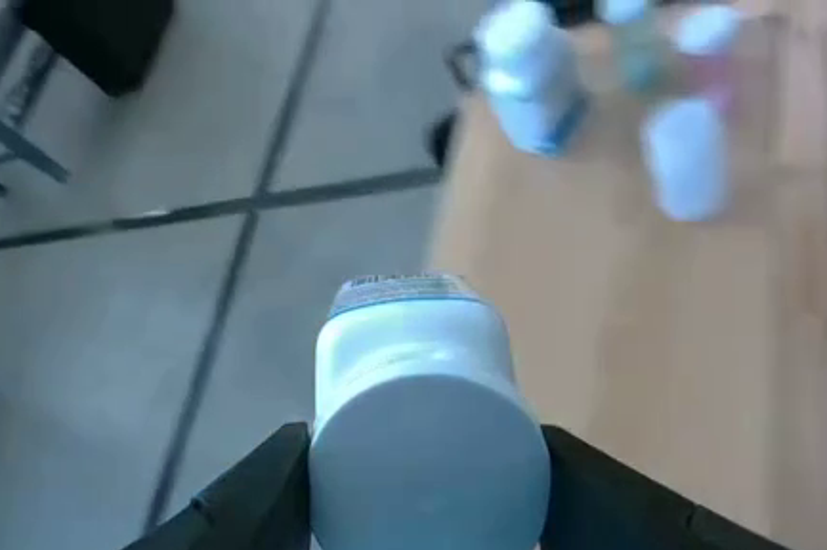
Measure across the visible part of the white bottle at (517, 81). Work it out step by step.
Actual size ≈ 5.7 cm
Endpoints: (484, 90), (575, 66)
Size in pixels = √((575 − 484)² + (90 − 66)²) = 94 px
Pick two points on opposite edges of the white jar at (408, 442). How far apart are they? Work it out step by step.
Actual size ≈ 3.5 cm
Endpoints: (312, 442), (543, 442)
Size in pixels = 543 − 312 = 231 px
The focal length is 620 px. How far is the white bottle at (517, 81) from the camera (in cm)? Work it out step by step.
Distance = focal length × actual size ÷ size in pixels = 620 × 5.7 ÷ 94 = 37.6 cm
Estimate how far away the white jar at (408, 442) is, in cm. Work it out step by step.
Distance = focal length × actual size ÷ size in pixels = 620 × 3.5 ÷ 231 = 9.4 cm
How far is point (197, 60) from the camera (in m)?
2.858
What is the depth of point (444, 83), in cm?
197.2
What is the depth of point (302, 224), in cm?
204.2
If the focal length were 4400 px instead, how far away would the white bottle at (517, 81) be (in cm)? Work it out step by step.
Distance = focal length × actual size ÷ size in pixels = 4400 × 5.7 ÷ 94 = 266.8 cm
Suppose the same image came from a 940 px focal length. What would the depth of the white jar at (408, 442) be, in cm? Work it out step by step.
Distance = focal length × actual size ÷ size in pixels = 940 × 3.5 ÷ 231 = 14.2 cm
